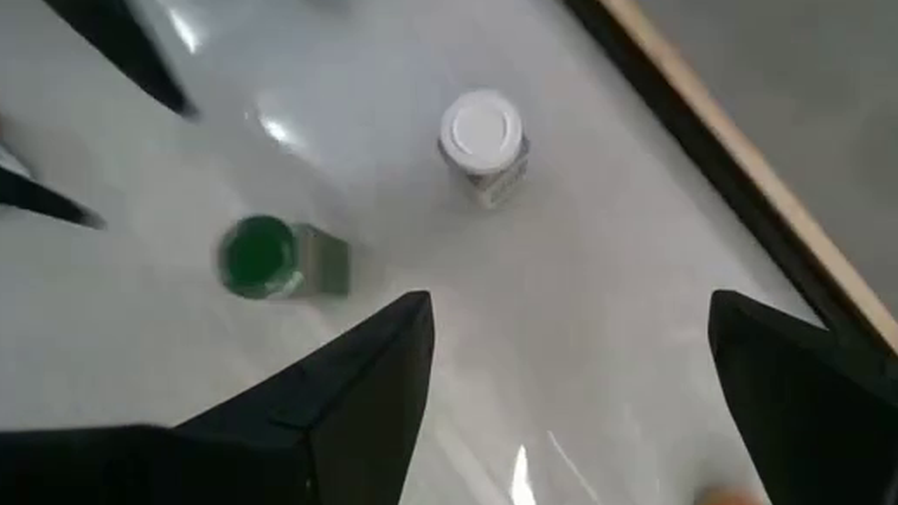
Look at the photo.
> Going sideways, which direction moves the gripper away from the green-lidded spice jar at [281, 260]: right or left?
Right.
> Where the toppled white-lidded spice jar at [485, 144] currently is, that's where the green-lidded spice jar at [281, 260] should go; what's the move in the camera's left/right, up/down and forward/back directions? Answer in mm.
Right: 104 millimeters, up: 62 millimeters and forward: 19 millimeters.
